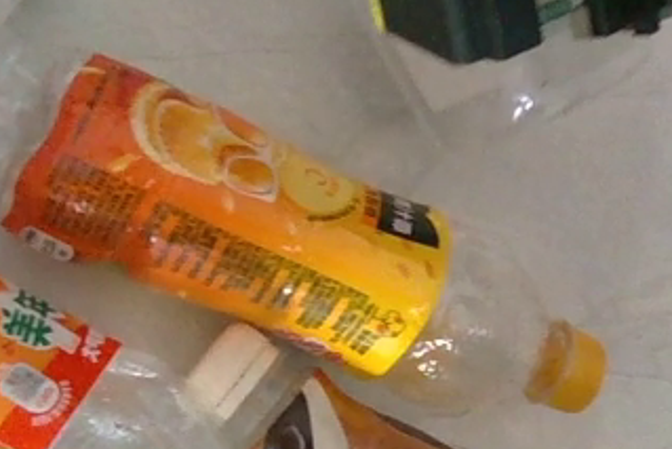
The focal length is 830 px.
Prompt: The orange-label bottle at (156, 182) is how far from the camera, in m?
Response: Estimated at 0.226 m.

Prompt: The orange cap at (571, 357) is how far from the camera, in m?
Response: Estimated at 0.293 m.

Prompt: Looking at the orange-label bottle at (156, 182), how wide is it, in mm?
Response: My estimate is 53 mm.

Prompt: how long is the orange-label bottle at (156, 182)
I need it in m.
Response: Maybe 0.119 m.

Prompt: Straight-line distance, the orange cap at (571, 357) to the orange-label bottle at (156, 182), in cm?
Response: My estimate is 15.4 cm.

